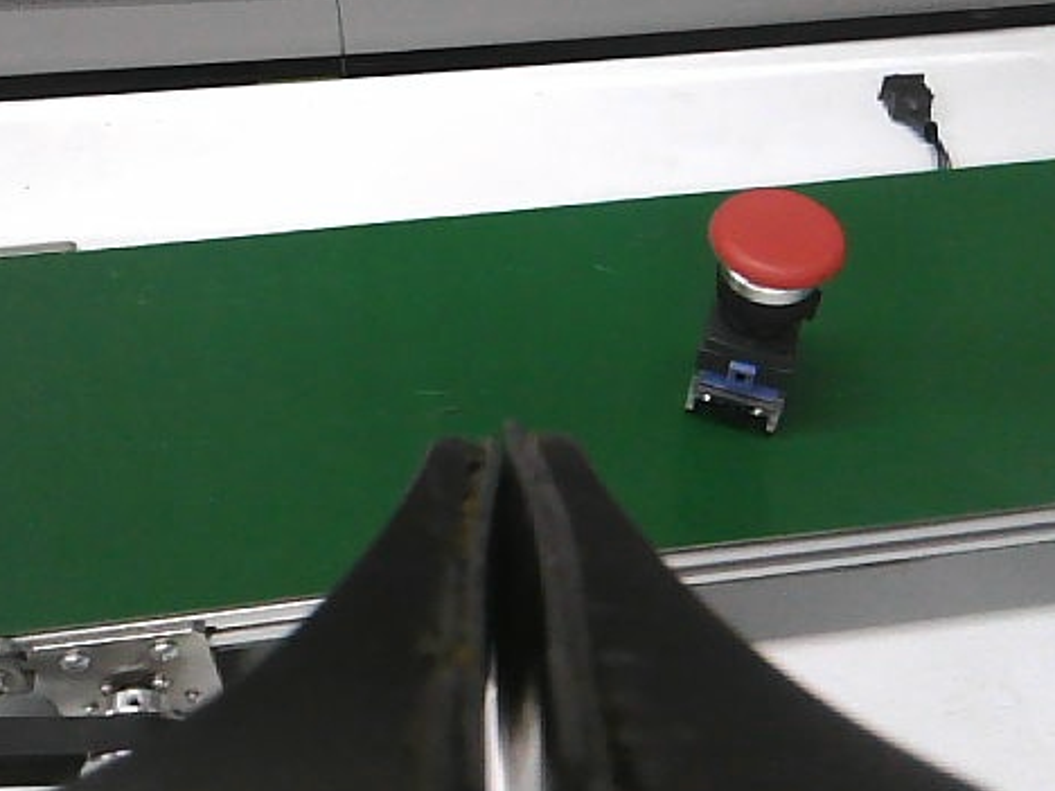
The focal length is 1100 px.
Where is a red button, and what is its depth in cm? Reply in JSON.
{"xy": [776, 237], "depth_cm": 31.6}
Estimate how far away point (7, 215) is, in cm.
51.6
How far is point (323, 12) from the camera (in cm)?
56.6
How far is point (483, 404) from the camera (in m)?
0.37
